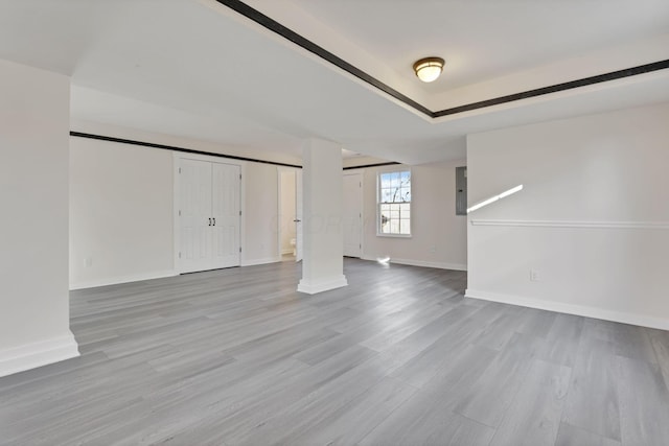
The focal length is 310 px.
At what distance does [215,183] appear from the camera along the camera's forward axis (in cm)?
621

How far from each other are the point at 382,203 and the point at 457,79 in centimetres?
441

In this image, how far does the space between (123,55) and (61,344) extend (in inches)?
88.0

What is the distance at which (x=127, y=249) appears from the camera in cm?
503

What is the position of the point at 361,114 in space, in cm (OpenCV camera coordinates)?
(30, -123, 347)

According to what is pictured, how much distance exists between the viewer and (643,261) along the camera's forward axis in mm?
3170

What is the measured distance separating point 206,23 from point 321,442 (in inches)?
93.8

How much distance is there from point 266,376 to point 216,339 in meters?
0.85

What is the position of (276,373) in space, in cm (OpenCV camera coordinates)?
(-41, 106, 218)

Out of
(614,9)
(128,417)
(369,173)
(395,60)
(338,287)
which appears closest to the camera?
(128,417)

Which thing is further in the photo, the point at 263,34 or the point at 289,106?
the point at 289,106

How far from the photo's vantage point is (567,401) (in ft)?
6.07

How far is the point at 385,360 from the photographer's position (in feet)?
7.74

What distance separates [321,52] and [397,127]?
6.46ft

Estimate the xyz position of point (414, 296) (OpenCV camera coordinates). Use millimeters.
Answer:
(1102, 1009, 4246)

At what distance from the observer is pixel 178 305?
3.79 metres

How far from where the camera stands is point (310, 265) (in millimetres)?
4469

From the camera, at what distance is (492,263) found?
409cm

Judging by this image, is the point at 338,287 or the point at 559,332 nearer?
the point at 559,332

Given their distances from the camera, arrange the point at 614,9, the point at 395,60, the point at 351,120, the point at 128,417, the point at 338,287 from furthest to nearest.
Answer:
the point at 338,287 → the point at 351,120 → the point at 395,60 → the point at 614,9 → the point at 128,417

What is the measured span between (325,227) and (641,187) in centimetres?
363

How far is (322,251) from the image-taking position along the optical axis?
15.2 feet

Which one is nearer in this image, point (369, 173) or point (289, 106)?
point (289, 106)
